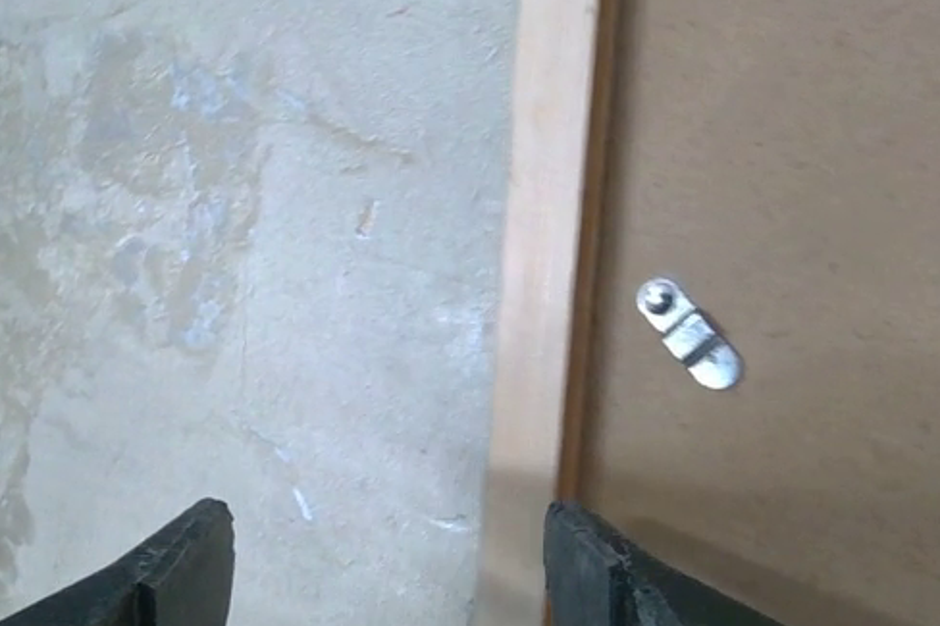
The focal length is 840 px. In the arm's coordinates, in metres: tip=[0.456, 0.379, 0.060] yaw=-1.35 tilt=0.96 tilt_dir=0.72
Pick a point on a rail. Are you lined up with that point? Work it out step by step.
Rail: pixel (548, 243)
Spot straight below the gripper: (487, 486)
Error right in the image ≈ 0.014 m
Error up in the image ≈ 0.050 m
Image right, in the arm's axes = (cos(yaw), sin(yaw)) = (cos(-1.35), sin(-1.35)) = (0.219, -0.976)
Image up, in the arm's axes = (-sin(yaw), cos(yaw)) = (0.976, 0.219)
Move = error right × image right + error up × image up = 0.014 × (0.219, -0.976) + 0.050 × (0.976, 0.219) = (0.052, -0.003) m
Goal = tip + move = (0.456, 0.379) + (0.052, -0.003) = (0.508, 0.376) m
Length of the move = √(0.052² + (-0.003)²) = 0.052 m
Lined up (within 0.02 m)? 0.052 ≥ 0.02, so no
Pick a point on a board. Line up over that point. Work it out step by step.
Board: pixel (913, 243)
Spot straight below the gripper: (487, 486)
Error right in the image ≈ 0.077 m
Error up in the image ≈ 0.046 m
Image right, in the arm's axes = (cos(yaw), sin(yaw)) = (cos(-1.35), sin(-1.35)) = (0.219, -0.976)
Image up, in the arm's axes = (-sin(yaw), cos(yaw)) = (0.976, 0.219)
Move = error right × image right + error up × image up = 0.077 × (0.219, -0.976) + 0.046 × (0.976, 0.219) = (0.062, -0.065) m
Goal = tip + move = (0.456, 0.379) + (0.062, -0.065) = (0.518, 0.314) m
Length of the move = √(0.062² + (-0.065)²) = 0.090 m
Lined up before the move (within 0.02 m)? 0.090 ≥ 0.02, so no
